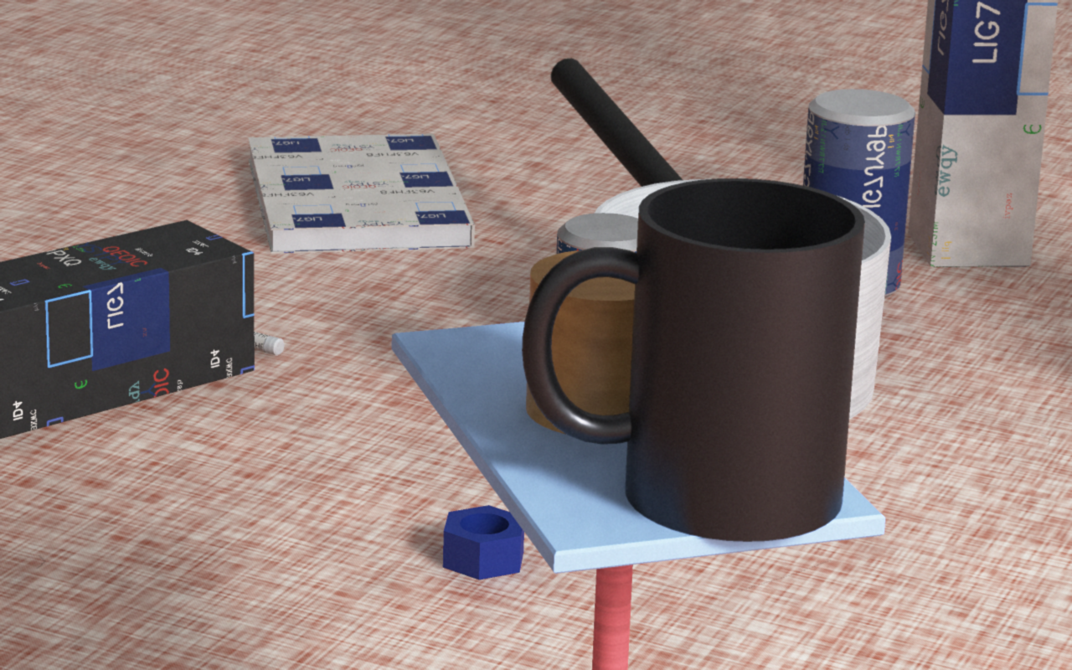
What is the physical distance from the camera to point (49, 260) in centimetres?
158.0

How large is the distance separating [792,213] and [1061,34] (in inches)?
58.44

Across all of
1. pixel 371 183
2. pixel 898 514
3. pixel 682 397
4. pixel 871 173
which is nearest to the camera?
pixel 682 397

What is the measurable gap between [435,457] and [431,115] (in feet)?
2.05

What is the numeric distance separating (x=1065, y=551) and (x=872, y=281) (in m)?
0.21

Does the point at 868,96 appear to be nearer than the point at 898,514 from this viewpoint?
No

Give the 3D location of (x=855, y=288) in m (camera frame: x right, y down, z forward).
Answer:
(0.104, -0.015, 0.915)

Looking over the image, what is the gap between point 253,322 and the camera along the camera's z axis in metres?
1.62

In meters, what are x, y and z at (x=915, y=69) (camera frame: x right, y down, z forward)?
(0.305, -0.213, 2.265)

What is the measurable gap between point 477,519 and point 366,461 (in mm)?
123

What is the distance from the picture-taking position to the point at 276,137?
198.9 centimetres

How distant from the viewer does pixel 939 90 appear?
1.81 metres

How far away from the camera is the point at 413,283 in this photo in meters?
1.77

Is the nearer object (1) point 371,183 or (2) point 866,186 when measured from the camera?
(2) point 866,186

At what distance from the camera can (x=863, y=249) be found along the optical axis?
5.399 ft

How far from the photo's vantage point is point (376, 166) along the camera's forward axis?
6.353ft

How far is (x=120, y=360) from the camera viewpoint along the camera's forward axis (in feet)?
5.14
